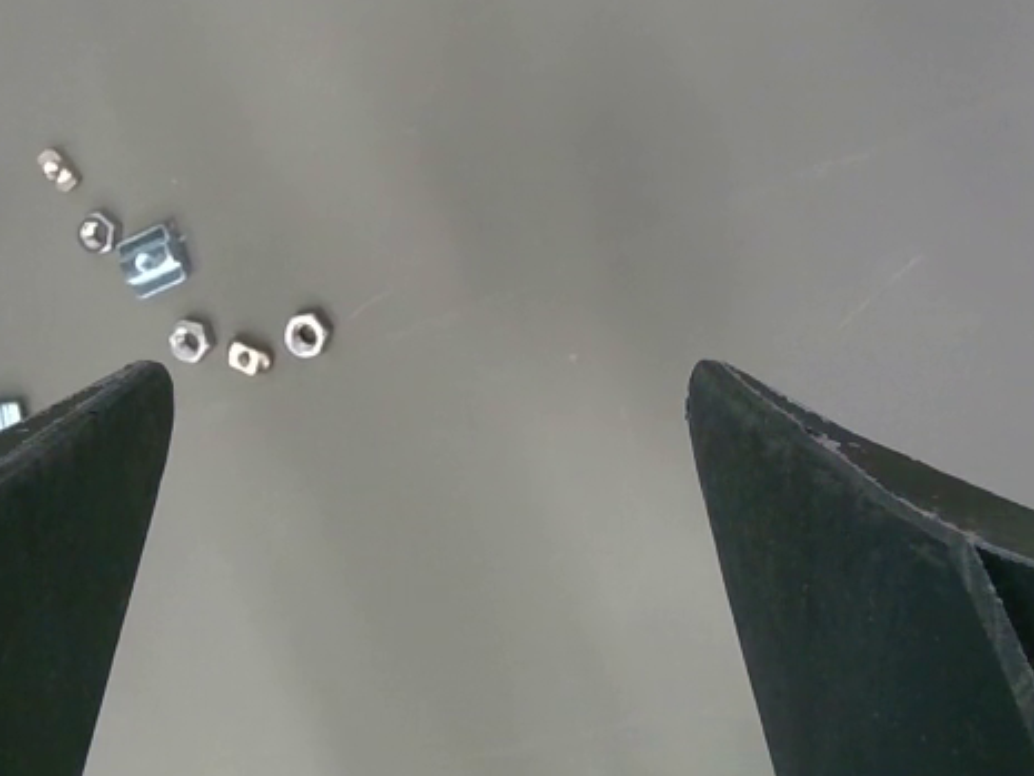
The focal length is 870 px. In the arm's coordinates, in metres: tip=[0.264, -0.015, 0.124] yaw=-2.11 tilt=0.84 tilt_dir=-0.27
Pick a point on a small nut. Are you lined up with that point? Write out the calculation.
Small nut: pixel (307, 330)
Spot straight below the gripper: (537, 304)
Error right in the image ~ -0.073 m
Error up in the image ~ -0.012 m
Image right, in the arm's axes = (cos(yaw), sin(yaw)) = (cos(-2.11), sin(-2.11)) = (-0.513, -0.858)
Image up, in the arm's axes = (-sin(yaw), cos(yaw)) = (0.858, -0.513)
Move = error right * image right + error up * image up = -0.073 * (-0.513, -0.858) + (-0.012) * (0.858, -0.513) = (0.027, 0.069) m
New position = tip + move = (0.264, -0.015) + (0.027, 0.069) = (0.291, 0.054) m
Length of the move = sqrt(0.027**2 + 0.069**2) = 0.074 m
Lined up (within 0.02 m)? 0.074 >= 0.02, so no
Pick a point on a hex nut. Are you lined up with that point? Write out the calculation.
Hex nut: pixel (101, 232)
Spot straight below the gripper: (537, 304)
Error right in the image ~ -0.148 m
Error up in the image ~ 0.018 m
Image right, in the arm's axes = (cos(yaw), sin(yaw)) = (cos(-2.11), sin(-2.11)) = (-0.513, -0.858)
Image up, in the arm's axes = (-sin(yaw), cos(yaw)) = (0.858, -0.513)
Move = error right * image right + error up * image up = -0.148 * (-0.513, -0.858) + 0.018 * (0.858, -0.513) = (0.091, 0.118) m
New position = tip + move = (0.264, -0.015) + (0.091, 0.118) = (0.355, 0.103) m
Length of the move = sqrt(0.091**2 + 0.118**2) = 0.149 m
Lined up (within 0.02 m)? 0.149 >= 0.02, so no
